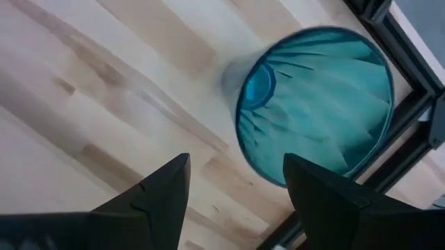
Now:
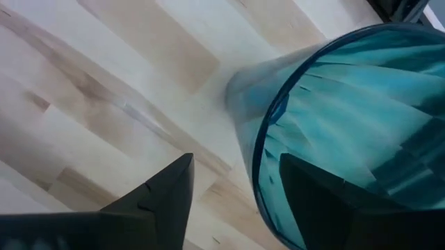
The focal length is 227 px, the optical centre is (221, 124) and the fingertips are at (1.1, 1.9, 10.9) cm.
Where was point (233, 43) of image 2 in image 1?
[227, 36]
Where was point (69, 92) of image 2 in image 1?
[92, 79]
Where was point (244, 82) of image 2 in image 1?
[236, 70]
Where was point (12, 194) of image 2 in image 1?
[50, 161]
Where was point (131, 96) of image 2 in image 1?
[143, 83]
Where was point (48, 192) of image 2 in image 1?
[76, 160]
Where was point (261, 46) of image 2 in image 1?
[251, 38]
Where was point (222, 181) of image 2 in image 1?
[220, 156]
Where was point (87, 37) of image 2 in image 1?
[107, 33]
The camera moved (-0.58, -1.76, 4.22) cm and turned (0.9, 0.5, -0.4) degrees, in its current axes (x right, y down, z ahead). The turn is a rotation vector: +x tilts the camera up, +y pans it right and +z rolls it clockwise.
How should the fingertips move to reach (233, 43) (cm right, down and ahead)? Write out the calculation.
Match in image 1: (227, 36)
Lens distortion: small
Corrected for the turn = (227, 36) rotated by (-0.9, -0.5, 0.4) degrees = (226, 40)
Shift in x = 226 - 233 = -7 px, too small to triangulate
Depth by eye ≈ 21.7 cm
Right of the camera = (x - centre x) · depth / focal length = (233 - 221) · 21.7 / 227 = 1.1 cm
Down from the camera = (y - centre y) · depth / focal length = (43 - 124) · 21.7 / 227 = -7.7 cm
From the fingertips = (right, down, depth) - fingertips = (1.1, -7.7, 21.7) - (1.1, 1.9, 10.9) = (0.0, -9.6, 10.8) cm
Between the fingers? no
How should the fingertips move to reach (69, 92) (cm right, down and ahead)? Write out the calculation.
Match in image 1: (92, 79)
Lens distortion: small
Corrected for the turn = (92, 79) rotated by (-0.9, -0.5, 0.4) degrees = (90, 82)
Shift in x = 90 - 69 = 21 px
Pixels from centre = 90 - 221 = -131 px
Depth = (focal length · move right - pixels from centre · move ahead) / shift = (227 · (-0.58) - (-131) · 4.22) / 21 = (-131.66 - (-552.82)) / 21 = 421.16 / 21 = 20.1 cm
Right of the camera ≈ -13.7 cm
Down from the camera ≈ -2.9 cm
From the fingertips = (right, down, depth) - fingertips = (-13.7, -2.9, 20.1) - (1.1, 1.9, 10.9) = (-14.8, -4.8, 9.2) cm
Between the fingers? no
